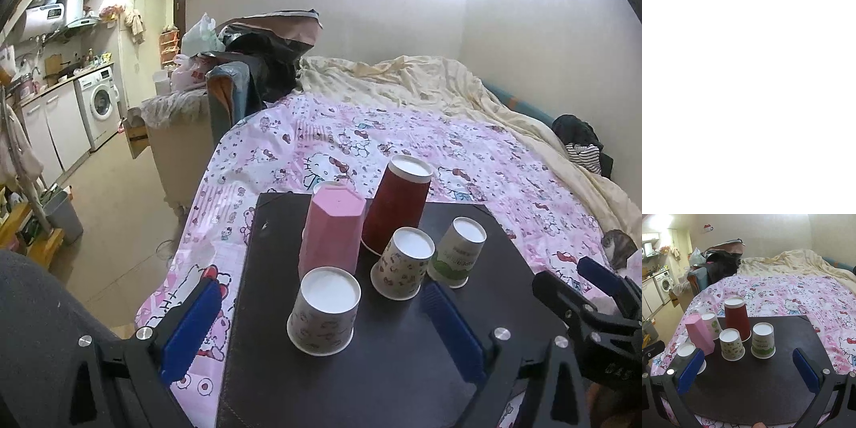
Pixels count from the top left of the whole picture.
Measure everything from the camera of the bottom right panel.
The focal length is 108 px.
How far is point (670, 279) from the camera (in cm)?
223.6
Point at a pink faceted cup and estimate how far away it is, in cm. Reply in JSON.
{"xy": [699, 335], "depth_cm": 25.9}
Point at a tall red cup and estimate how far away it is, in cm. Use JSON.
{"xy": [737, 319], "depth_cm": 30.0}
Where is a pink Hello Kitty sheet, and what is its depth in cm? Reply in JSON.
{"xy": [805, 299], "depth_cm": 51.4}
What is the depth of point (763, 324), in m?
0.28
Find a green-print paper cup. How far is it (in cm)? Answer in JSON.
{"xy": [763, 340], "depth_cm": 25.4}
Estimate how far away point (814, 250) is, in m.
1.26
